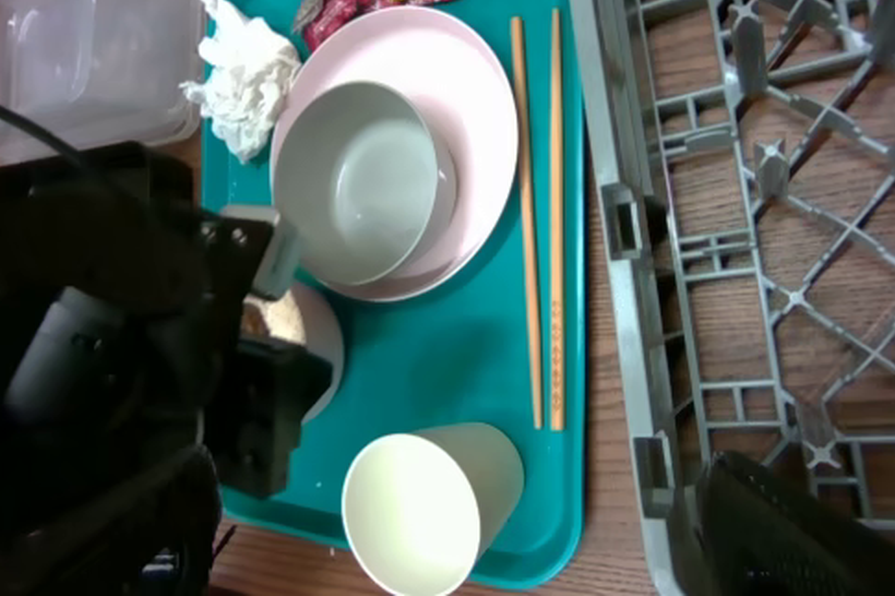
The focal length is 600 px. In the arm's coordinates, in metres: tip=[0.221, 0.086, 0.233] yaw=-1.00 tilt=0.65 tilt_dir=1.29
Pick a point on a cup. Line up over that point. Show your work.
Cup: at (436, 478)
Where the gripper would land: (632, 372)
Error right in the picture ≈ -0.098 m
Error up in the picture ≈ -0.062 m
Picture right, in the arm's axes = (cos(yaw), sin(yaw)) = (cos(-1.00), sin(-1.00)) = (0.540, -0.841)
Picture up, in the arm's axes = (-sin(yaw), cos(yaw)) = (0.841, 0.540)
Move = error right × picture right + error up × picture up = -0.098 × (0.540, -0.841) + (-0.062) × (0.841, 0.540) = (-0.105, 0.049) m
New position = tip + move = (0.221, 0.086) + (-0.105, 0.049) = (0.116, 0.135) m
Length of the move = √((-0.105)² + 0.049²) = 0.116 m
Lined up to begin with (within 0.02 m)? 0.116 ≥ 0.02, so no
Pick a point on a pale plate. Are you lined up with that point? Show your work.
Pale plate: at (408, 48)
Where the gripper would land: (632, 372)
Error right in the picture ≈ -0.155 m
Error up in the picture ≈ 0.182 m
Picture right, in the arm's axes = (cos(yaw), sin(yaw)) = (cos(-1.00), sin(-1.00)) = (0.540, -0.841)
Picture up, in the arm's axes = (-sin(yaw), cos(yaw)) = (0.841, 0.540)
Move = error right × picture right + error up × picture up = -0.155 × (0.540, -0.841) + 0.182 × (0.841, 0.540) = (0.069, 0.229) m
New position = tip + move = (0.221, 0.086) + (0.069, 0.229) = (0.290, 0.315) m
Length of the move = √(0.069² + 0.229²) = 0.239 m
Lined up (within 0.02 m)? 0.239 ≥ 0.02, so no
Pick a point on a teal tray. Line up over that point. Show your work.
Teal tray: at (429, 381)
Where the gripper would land: (632, 372)
Error right in the picture ≈ -0.144 m
Error up in the picture ≈ -0.028 m
Picture right, in the arm's axes = (cos(yaw), sin(yaw)) = (cos(-1.00), sin(-1.00)) = (0.540, -0.841)
Picture up, in the arm's axes = (-sin(yaw), cos(yaw)) = (0.841, 0.540)
Move = error right × picture right + error up × picture up = -0.144 × (0.540, -0.841) + (-0.028) × (0.841, 0.540) = (-0.101, 0.106) m
New position = tip + move = (0.221, 0.086) + (-0.101, 0.106) = (0.120, 0.192) m
Length of the move = √((-0.101)² + 0.106²) = 0.146 m
Lined up to begin with (within 0.02 m)? 0.146 ≥ 0.02, so no
